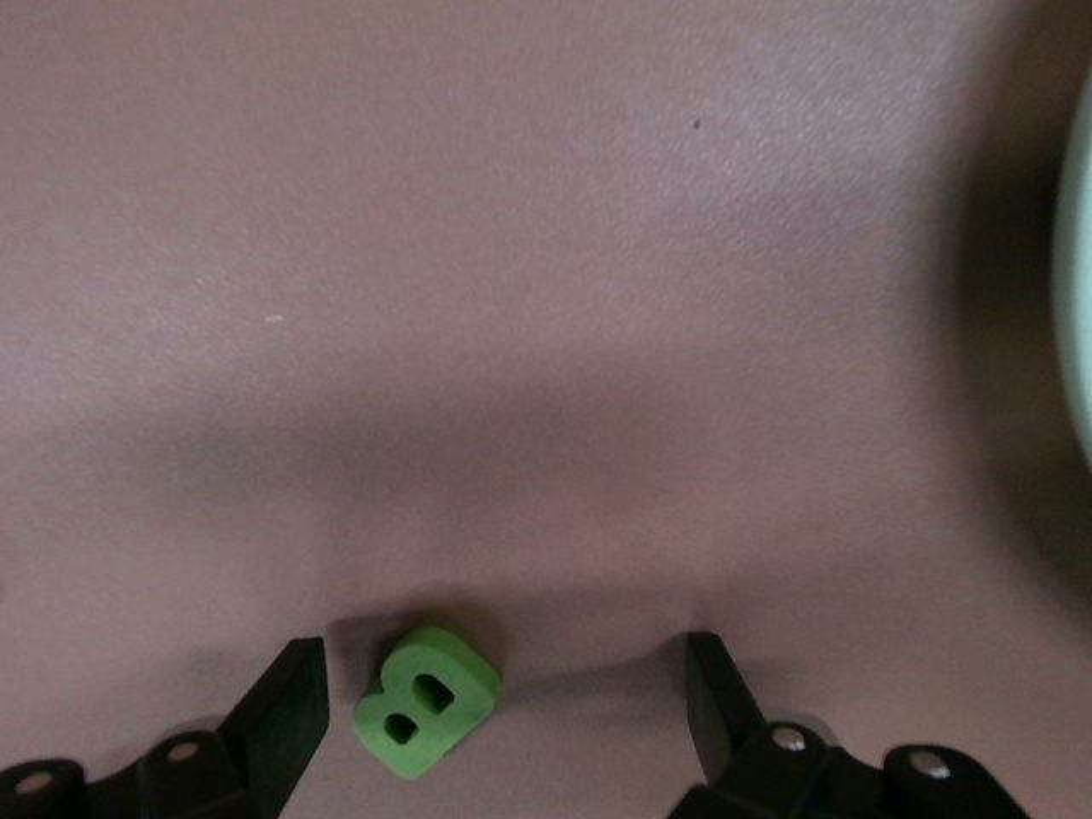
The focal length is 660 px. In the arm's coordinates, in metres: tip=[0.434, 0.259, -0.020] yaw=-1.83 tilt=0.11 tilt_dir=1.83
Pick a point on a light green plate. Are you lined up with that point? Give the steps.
Light green plate: pixel (1067, 263)
Where the gripper would land: (506, 652)
Offset right in the image ≈ 0.095 m
Offset up in the image ≈ 0.091 m
Image right, in the arm's axes = (cos(yaw), sin(yaw)) = (cos(-1.83), sin(-1.83)) = (-0.256, -0.967)
Image up, in the arm's axes = (-sin(yaw), cos(yaw)) = (0.967, -0.256)
Move = offset right * image right + offset up * image up = 0.095 * (-0.256, -0.967) + 0.091 * (0.967, -0.256) = (0.064, -0.115) m
New position = tip + move = (0.434, 0.259) + (0.064, -0.115) = (0.498, 0.144) m
Distance to move = sqrt(0.064^2 + (-0.115)^2) = 0.132 m
Lined up (within 0.02 m)? 0.132 >= 0.02, so no
